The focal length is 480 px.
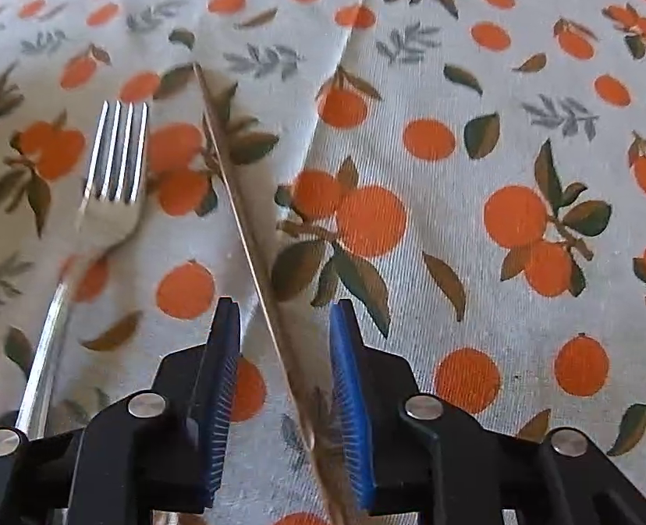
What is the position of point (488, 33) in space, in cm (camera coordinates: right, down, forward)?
(8.4, -11.0, 20.8)

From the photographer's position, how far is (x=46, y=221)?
0.171 meters

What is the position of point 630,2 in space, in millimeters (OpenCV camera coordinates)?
(199, -152, 223)

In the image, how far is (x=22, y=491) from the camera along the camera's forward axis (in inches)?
2.35

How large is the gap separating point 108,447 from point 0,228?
0.152 metres

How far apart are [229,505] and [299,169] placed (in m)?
0.120

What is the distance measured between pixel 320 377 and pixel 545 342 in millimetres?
75

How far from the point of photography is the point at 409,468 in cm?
7.4

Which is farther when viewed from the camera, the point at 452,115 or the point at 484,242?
the point at 452,115

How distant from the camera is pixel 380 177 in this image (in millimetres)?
174

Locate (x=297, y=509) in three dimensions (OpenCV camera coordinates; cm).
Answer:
(-0.6, 7.3, 12.9)

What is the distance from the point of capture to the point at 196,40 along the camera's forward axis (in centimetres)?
21.1

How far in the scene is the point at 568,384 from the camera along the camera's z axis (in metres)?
0.140

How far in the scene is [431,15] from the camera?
0.214 metres

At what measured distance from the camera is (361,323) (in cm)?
15.2

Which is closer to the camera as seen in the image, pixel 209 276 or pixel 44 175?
pixel 209 276

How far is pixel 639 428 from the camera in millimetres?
131

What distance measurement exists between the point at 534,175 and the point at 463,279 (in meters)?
0.054

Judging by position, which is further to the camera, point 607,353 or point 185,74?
point 185,74

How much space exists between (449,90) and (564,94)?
0.057 metres

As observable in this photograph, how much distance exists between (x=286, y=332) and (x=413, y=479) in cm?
8.5

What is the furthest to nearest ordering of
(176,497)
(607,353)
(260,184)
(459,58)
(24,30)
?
(24,30), (459,58), (260,184), (607,353), (176,497)

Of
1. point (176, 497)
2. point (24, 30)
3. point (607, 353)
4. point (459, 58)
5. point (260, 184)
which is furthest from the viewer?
point (24, 30)
